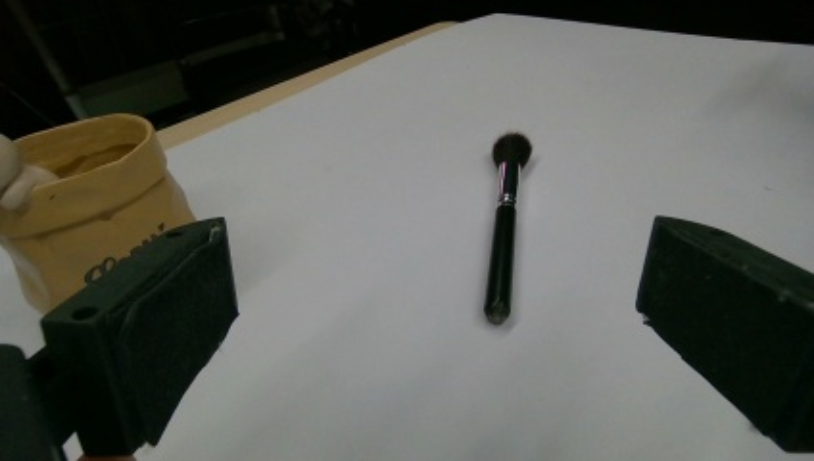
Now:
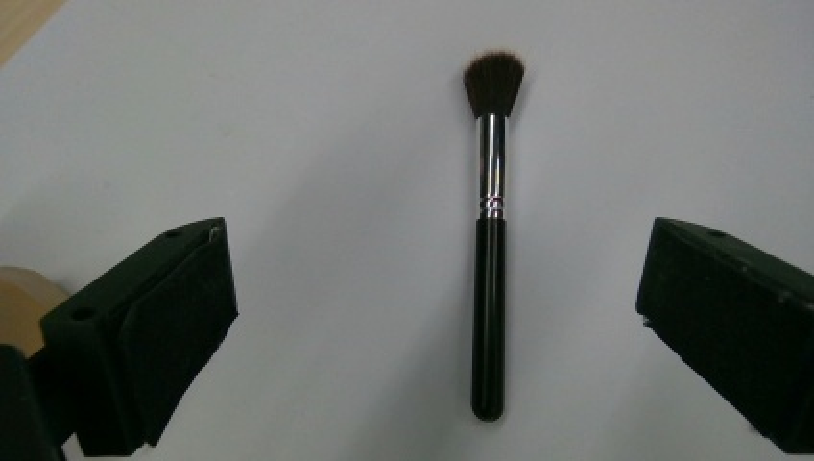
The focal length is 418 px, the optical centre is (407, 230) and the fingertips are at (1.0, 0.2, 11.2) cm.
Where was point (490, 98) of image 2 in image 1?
[508, 153]
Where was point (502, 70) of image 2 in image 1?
[517, 139]
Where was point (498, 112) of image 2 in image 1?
[513, 160]
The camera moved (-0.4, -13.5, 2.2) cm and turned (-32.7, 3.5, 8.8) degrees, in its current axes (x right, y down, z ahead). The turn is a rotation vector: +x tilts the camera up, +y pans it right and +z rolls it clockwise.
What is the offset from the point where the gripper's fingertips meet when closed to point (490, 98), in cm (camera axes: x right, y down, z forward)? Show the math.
Match in image 1: (508, 153)
Lens distortion: small
With the camera's turn undone = (508, 153) rotated by (32.7, -3.5, -8.8) degrees = (472, -178)
Parallax in y = -178 - 98 = -276 px
Pixels from centre = -178 - 230 = -408 px
Depth = (focal length × move down - pixels from centre × move ahead) / parallax = (418 × (-13.5) - (-408) × 2.2) / (-276) = (-5643 - (-897.6)) / (-276) = -4745.4 / (-276) = 17.2 cm
Right of the camera = (x - centre x) × depth / focal length = (490 - 407) × 17.2 / 418 = 3.4 cm
Down from the camera = (y - centre y) × depth / focal length = (98 - 230) × 17.2 / 418 = -5.4 cm
Offset = (right, down, depth) - fingertips = (3.4, -5.4, 17.2) - (1.0, 0.2, 11.2) = (2.4, -5.6, 6.0) cm
Between the fingers? no
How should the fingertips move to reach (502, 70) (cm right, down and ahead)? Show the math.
Match in image 1: (517, 139)
Lens distortion: small
With the camera's turn undone = (517, 139) rotated by (32.7, -3.5, -8.8) degrees = (483, -206)
Parallax in y = -206 - 70 = -276 px
Pixels from centre = -206 - 230 = -436 px
Depth = (focal length × move down - pixels from centre × move ahead) / parallax = (418 × (-13.5) - (-436) × 2.2) / (-276) = (-5643 - (-959.2)) / (-276) = -4683.8 / (-276) = 17.0 cm
Right of the camera = (x - centre x) × depth / focal length = (502 - 407) × 17.0 / 418 = 3.9 cm
Down from the camera = (y - centre y) × depth / focal length = (70 - 230) × 17.0 / 418 = -6.5 cm
Offset = (right, down, depth) - fingertips = (3.9, -6.5, 17.0) - (1.0, 0.2, 11.2) = (2.9, -6.7, 5.8) cm
Between the fingers? no
